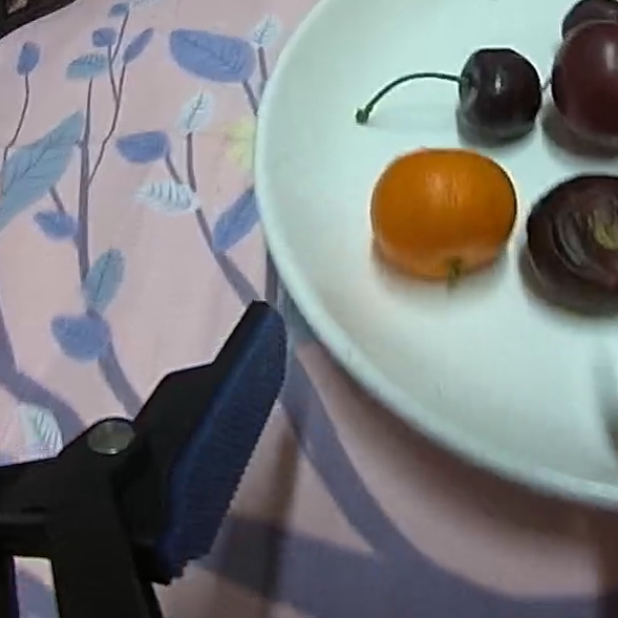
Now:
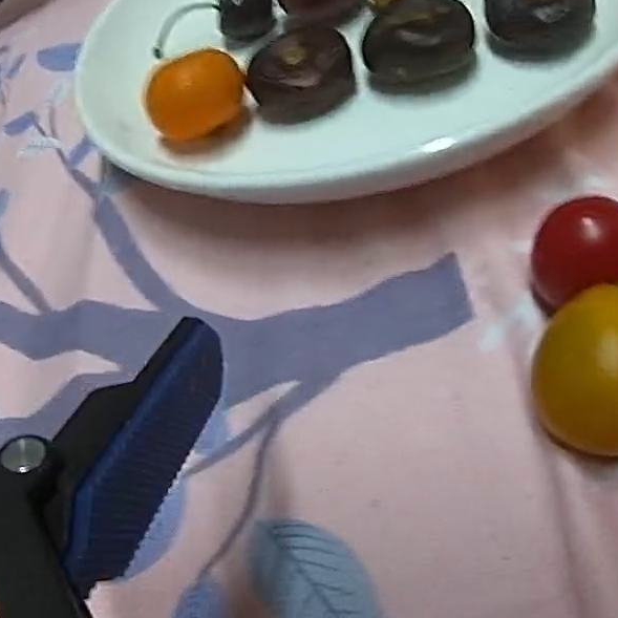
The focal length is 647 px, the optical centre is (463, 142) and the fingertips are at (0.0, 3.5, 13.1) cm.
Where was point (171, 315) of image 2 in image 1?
[394, 569]
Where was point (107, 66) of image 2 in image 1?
[298, 115]
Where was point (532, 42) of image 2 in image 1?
out of view
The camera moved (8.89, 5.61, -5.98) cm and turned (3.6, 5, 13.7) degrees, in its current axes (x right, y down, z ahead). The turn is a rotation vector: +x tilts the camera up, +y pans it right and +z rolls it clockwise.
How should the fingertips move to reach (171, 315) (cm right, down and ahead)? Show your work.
Same point in image 1: (394, 569)
Lens distortion: too large to triangulate
Depth ≈ 18.2 cm
Right of the camera ≈ -9.1 cm
Down from the camera ≈ 5.4 cm
From the fingertips = (right, down, depth) - fingertips = (-9.1, 5.4, 18.2) - (0.0, 3.5, 13.1) = (-9.1, 1.9, 5.1) cm
If I closed now, would that point be between the fingertips? no
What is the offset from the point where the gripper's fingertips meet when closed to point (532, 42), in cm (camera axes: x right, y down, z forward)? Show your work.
Same point in image 1: out of view, so can't triangulate
Depth ≈ 22.5 cm
Right of the camera = (x - centre x) × depth / focal length = (532 - 463) × 22.5 / 647 = 2.4 cm
Down from the camera = (y - centre y) × depth / focal length = (42 - 142) × 22.5 / 647 = -3.5 cm
From the fingertips = (right, down, depth) - fingertips = (2.4, -3.5, 22.5) - (0.0, 3.5, 13.1) = (2.4, -7.0, 9.4) cm
If I closed now, would that point be between the fingertips? no
